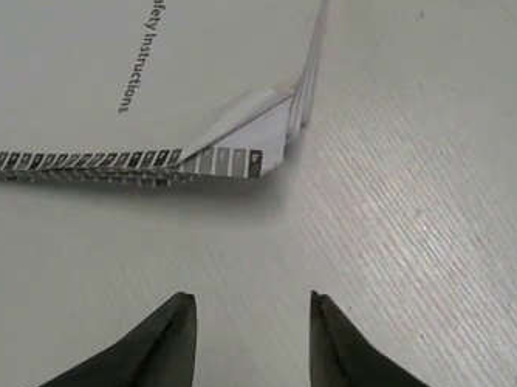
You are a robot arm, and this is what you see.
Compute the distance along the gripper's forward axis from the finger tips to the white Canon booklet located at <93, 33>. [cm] 22.8
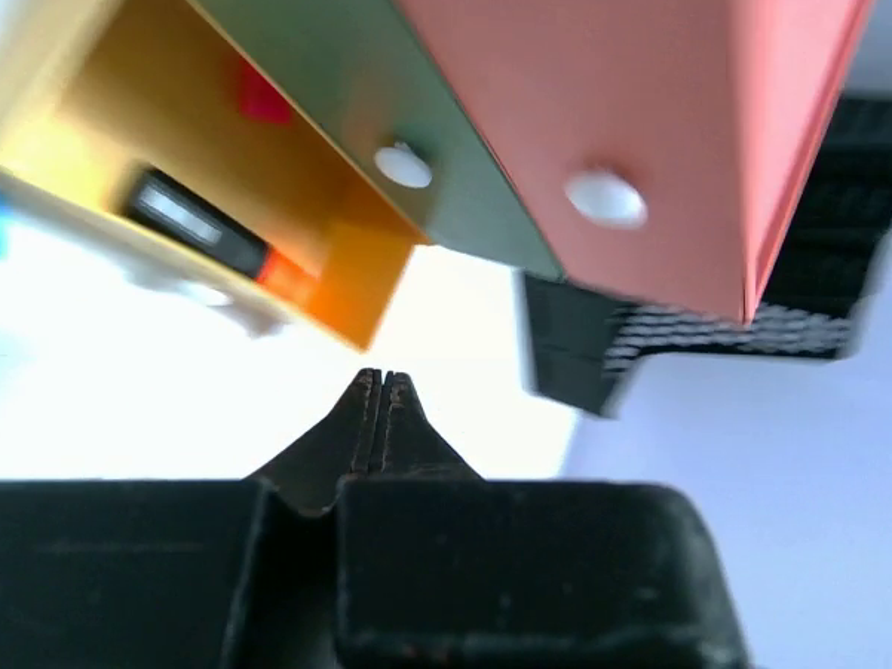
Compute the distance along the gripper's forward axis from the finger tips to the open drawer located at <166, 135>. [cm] 13.5
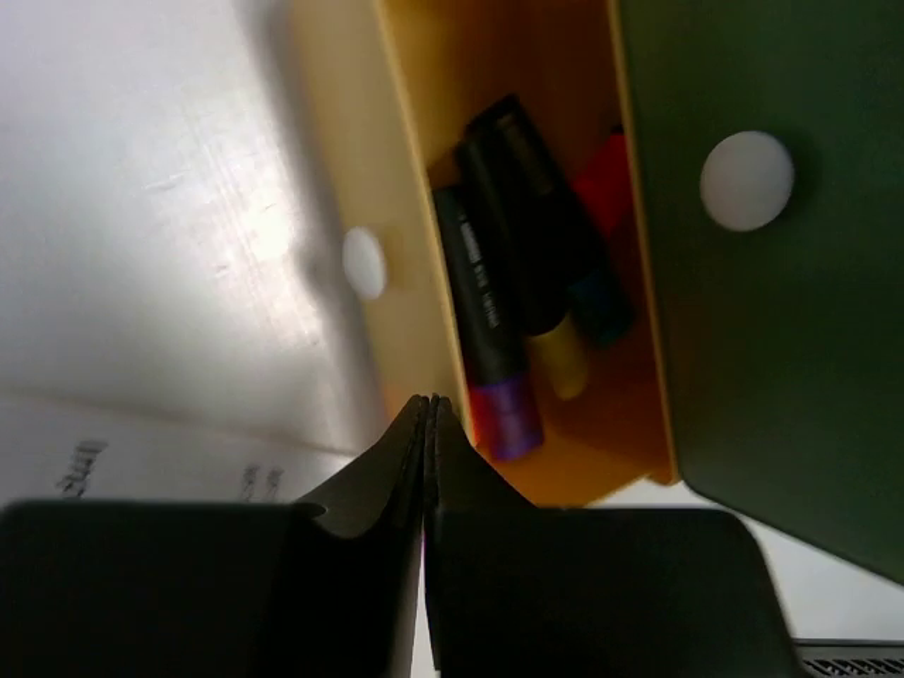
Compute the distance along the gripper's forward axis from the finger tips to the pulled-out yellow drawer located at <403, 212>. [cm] 3.8
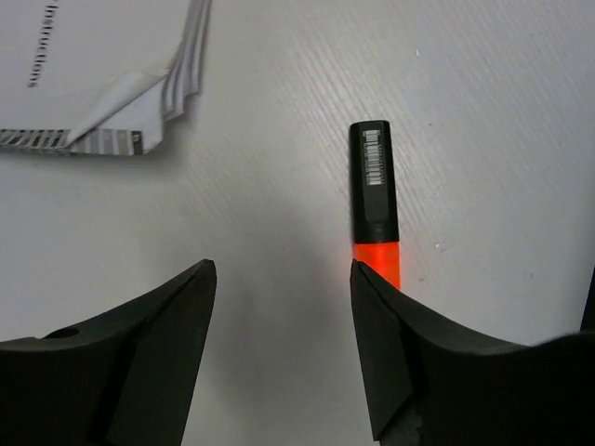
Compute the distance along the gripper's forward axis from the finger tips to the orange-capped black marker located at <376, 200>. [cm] 6.8
